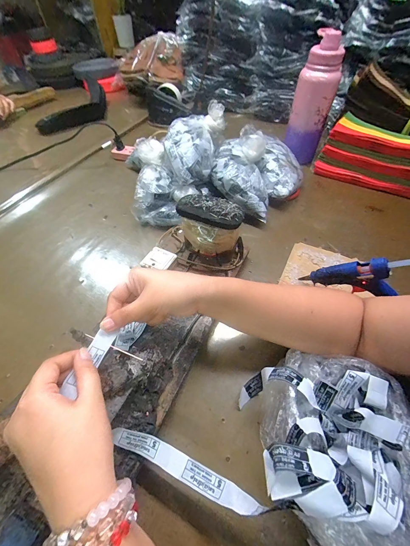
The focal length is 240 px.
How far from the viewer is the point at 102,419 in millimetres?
198

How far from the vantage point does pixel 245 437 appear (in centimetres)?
29.3

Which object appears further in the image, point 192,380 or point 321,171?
point 321,171

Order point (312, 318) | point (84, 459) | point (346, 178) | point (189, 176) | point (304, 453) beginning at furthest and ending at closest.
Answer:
point (346, 178)
point (189, 176)
point (312, 318)
point (304, 453)
point (84, 459)

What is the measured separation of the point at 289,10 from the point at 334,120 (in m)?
0.300

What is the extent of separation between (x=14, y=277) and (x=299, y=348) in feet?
1.649

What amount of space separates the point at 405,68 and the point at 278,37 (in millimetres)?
355

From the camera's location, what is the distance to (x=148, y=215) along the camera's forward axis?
50.0cm

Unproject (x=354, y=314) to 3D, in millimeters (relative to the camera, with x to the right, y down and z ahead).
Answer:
(180, 50, 293)

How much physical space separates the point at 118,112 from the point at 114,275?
0.890 meters

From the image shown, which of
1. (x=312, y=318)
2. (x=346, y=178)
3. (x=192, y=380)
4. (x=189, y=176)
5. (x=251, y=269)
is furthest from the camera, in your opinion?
(x=346, y=178)

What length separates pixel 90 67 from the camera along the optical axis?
1066 millimetres

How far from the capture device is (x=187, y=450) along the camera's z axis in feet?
0.936

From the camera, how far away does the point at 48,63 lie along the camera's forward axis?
117.2cm

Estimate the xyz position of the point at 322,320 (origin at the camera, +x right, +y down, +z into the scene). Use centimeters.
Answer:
(13.9, 5.6, 28.7)

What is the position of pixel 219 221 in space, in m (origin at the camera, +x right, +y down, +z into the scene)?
(0.021, -0.075, 0.348)

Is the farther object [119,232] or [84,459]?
[119,232]

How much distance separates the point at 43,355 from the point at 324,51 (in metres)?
0.765

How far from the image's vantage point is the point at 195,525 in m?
0.248

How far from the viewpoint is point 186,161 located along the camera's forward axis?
0.483 m

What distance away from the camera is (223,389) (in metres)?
0.324

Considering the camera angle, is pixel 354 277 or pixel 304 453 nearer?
pixel 304 453

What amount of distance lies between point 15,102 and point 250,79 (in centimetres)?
91.4
